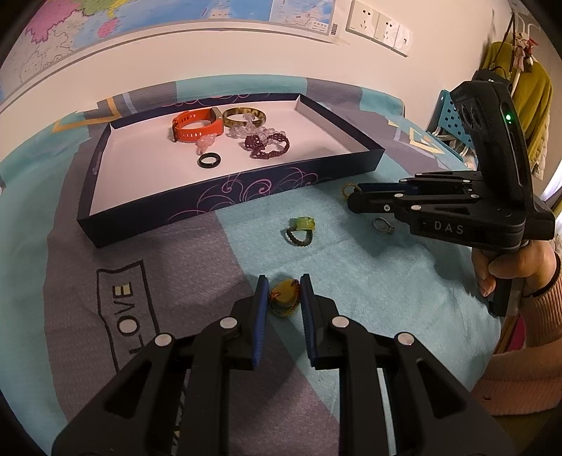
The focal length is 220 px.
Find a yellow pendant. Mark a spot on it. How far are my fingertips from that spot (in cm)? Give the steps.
Where the fingertips would meet: pixel (282, 282), depth ≈ 13.1 cm
Yellow pendant: pixel (283, 293), depth ≈ 11.9 cm
Forward = object depth − fingertip depth = 11.9 − 13.1 = -1.2 cm
Right of the fingertips ≈ 0.1 cm
Down from the fingertips ≈ 0.3 cm
Straight-line distance = √(forward² + right² + down²) = √((-1.2)² + 0.1² + 0.3²) = 1.2 cm
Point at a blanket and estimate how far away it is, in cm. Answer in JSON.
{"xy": [369, 281], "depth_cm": 14.3}
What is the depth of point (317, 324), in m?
0.078
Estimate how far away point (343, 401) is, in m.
0.047
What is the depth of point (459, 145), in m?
0.619
